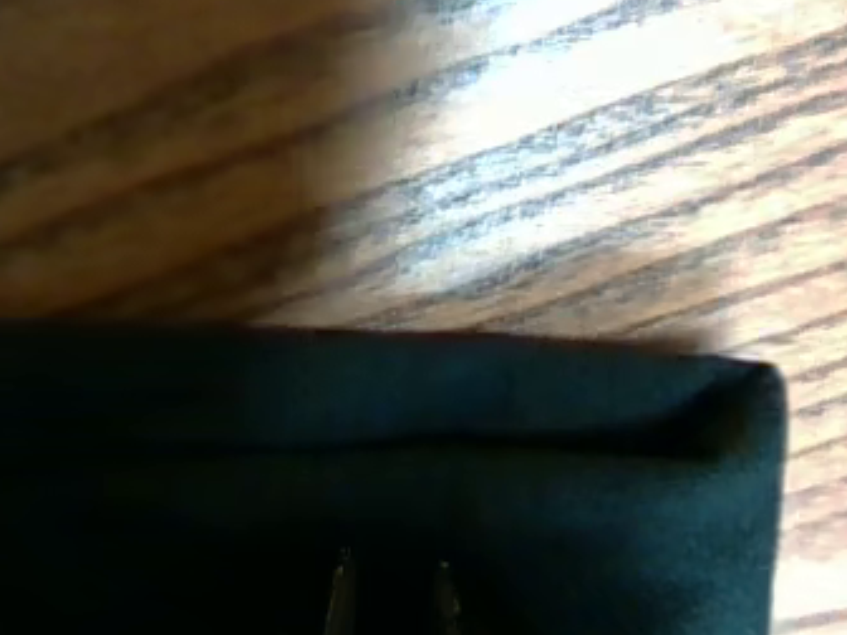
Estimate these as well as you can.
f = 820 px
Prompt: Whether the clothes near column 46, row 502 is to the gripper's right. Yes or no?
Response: no

